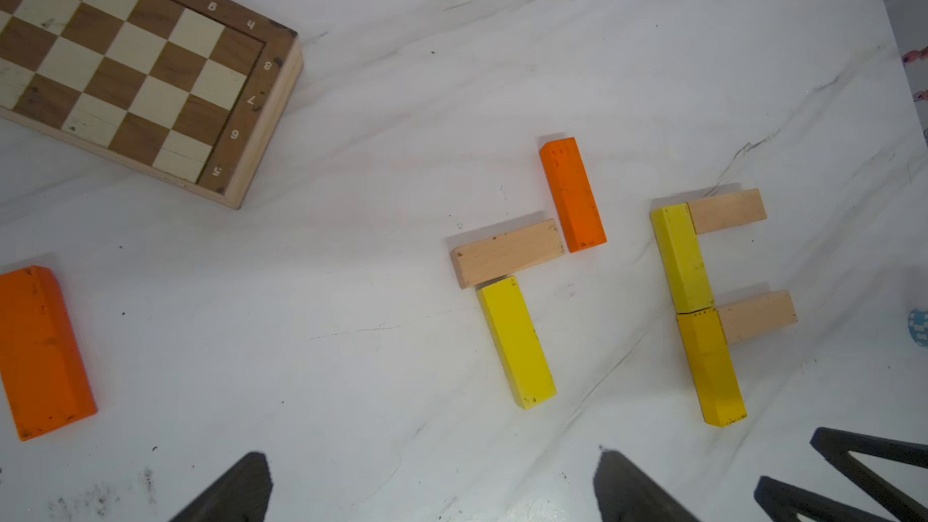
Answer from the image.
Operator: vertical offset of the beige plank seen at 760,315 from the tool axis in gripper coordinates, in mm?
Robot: The gripper's vertical error to the beige plank seen at 760,315, expressed in its own frame, is 78 mm down.
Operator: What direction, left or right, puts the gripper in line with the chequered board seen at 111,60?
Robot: Looks like left.
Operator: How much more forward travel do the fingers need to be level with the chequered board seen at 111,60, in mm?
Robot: The chequered board seen at 111,60: 181 mm.
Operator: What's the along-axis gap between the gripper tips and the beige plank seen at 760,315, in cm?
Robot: 19.8 cm more.
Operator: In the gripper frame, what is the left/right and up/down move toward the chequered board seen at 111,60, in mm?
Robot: Shift 198 mm to the left and 105 mm up.
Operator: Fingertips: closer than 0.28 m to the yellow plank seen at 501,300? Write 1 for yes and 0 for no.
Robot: 1
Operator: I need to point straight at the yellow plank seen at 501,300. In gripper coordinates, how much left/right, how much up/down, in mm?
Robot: To line the gripper up with the yellow plank seen at 501,300 in its own frame, it should move 50 mm to the right and 42 mm down.
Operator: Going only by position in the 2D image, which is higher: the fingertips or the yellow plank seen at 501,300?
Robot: In the 2D image, the yellow plank seen at 501,300 appears higher than the fingertips.
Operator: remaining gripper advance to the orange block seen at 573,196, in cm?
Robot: Around 21.9 cm to go.
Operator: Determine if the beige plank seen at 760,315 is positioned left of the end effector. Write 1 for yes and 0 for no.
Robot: 0
